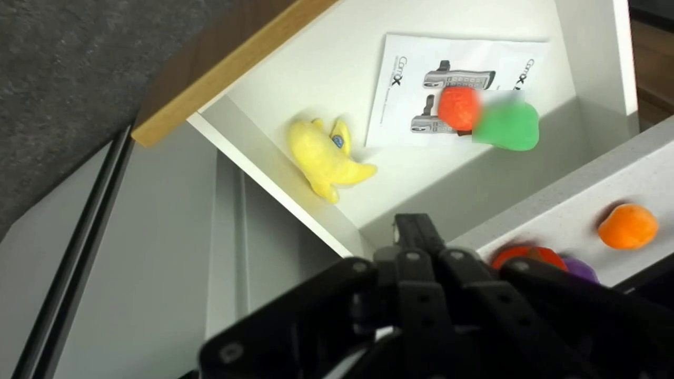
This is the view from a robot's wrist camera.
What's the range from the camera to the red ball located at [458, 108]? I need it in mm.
Around 486 millimetres.

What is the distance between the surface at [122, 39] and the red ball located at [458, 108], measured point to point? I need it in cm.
Approximately 98.2 centimetres.

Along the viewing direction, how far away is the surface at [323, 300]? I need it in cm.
Approximately 10.4 centimetres.

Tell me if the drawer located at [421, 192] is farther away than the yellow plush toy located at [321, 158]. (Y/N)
Y

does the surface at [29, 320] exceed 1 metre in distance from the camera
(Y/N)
N

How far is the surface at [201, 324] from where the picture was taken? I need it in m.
Maybe 0.405 metres.

